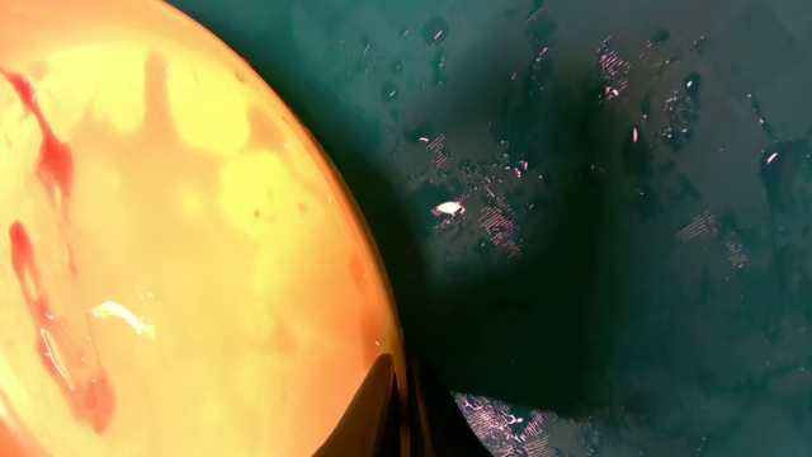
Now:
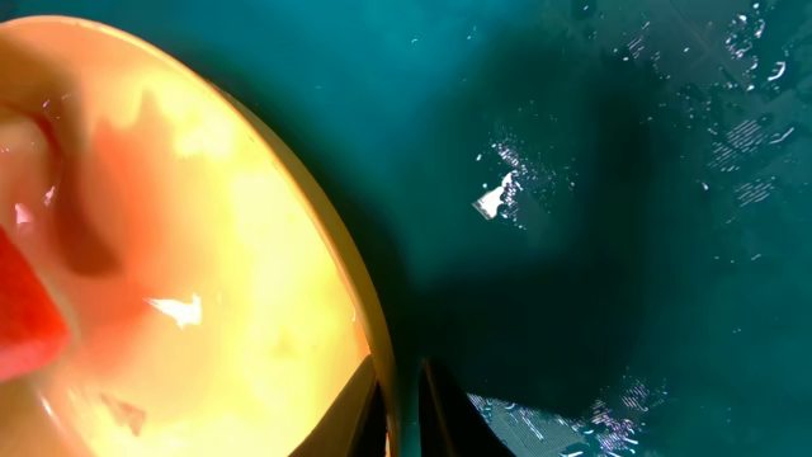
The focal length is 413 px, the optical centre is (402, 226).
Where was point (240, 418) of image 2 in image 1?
[125, 432]
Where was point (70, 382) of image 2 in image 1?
out of view
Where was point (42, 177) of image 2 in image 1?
out of view
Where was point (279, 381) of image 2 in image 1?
[160, 397]
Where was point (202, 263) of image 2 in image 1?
[91, 289]
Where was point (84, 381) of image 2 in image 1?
out of view
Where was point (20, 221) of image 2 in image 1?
out of view
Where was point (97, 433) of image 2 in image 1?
out of view
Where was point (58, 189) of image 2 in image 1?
out of view
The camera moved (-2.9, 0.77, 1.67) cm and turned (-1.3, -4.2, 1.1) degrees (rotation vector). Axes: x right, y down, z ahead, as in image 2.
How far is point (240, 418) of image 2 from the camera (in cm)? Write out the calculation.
In image 1: (125, 432)
Lens distortion: small
Without the rotation = (125, 432) rotated by (1.3, 4.2, -1.1) degrees = (173, 416)
Shift in x = 173 - 240 = -67 px
Pixels from centre = 173 - 402 = -229 px
Depth = (focal length · move right - pixels from centre · move ahead) / shift = (413 · (-2.9) - (-229) · 1.67) / (-67) = (-1197.7 - (-382.43)) / (-67) = -815.27 / (-67) = 12.2 cm
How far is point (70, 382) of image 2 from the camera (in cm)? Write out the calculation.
In image 1: out of view, so can't triangulate
Estimated depth ≈ 14.3 cm
